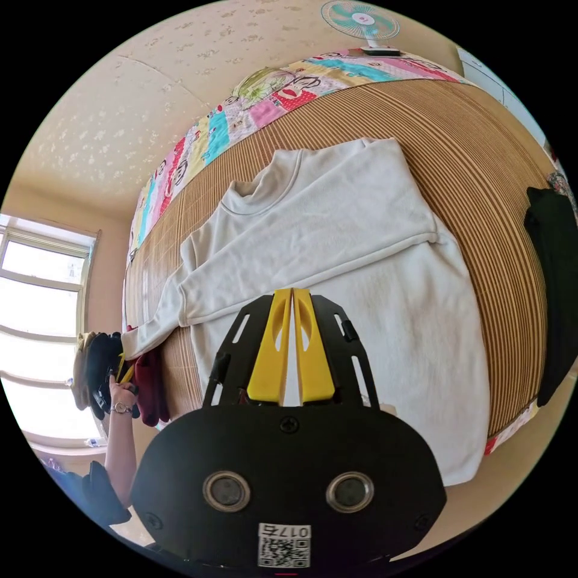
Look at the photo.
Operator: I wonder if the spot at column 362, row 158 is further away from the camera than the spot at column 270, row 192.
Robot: No.
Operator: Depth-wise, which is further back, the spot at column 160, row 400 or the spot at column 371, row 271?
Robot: The spot at column 160, row 400.
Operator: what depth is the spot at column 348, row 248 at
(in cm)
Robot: 20.6 cm.
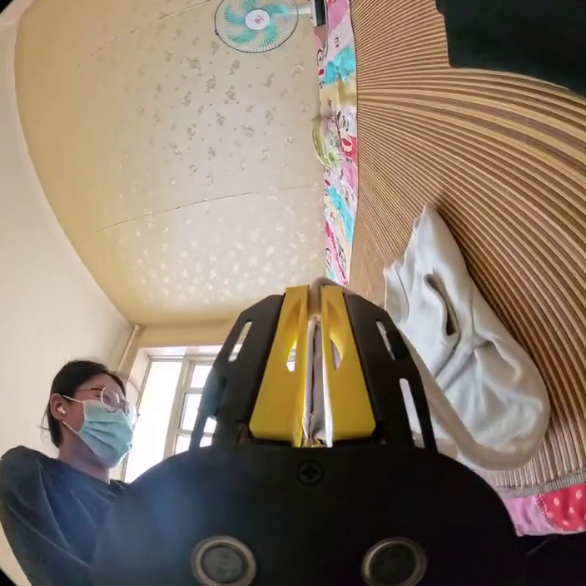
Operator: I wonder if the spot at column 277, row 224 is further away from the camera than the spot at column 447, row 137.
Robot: Yes.
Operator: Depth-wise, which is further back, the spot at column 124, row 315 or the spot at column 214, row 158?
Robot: The spot at column 124, row 315.
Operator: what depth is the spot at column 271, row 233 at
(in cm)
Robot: 177.8 cm.
